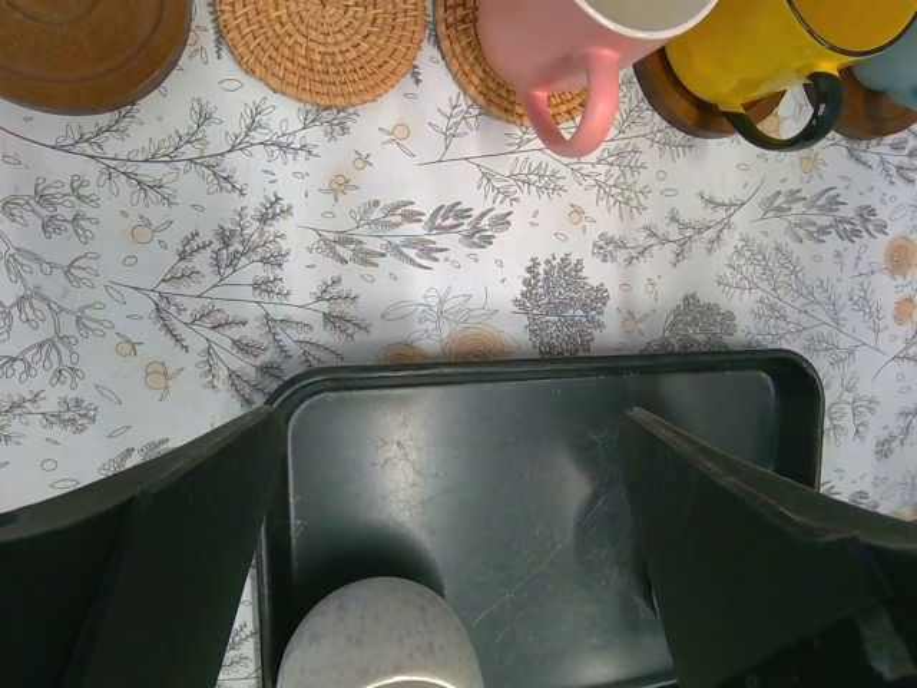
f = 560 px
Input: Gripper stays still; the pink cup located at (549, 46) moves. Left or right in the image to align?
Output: Left.
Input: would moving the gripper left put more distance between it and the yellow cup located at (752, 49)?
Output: Yep.
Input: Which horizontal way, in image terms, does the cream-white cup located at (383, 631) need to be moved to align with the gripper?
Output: Right.
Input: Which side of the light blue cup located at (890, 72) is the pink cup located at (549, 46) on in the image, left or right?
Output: Left.
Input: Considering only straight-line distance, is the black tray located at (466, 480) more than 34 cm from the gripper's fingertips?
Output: Nope.
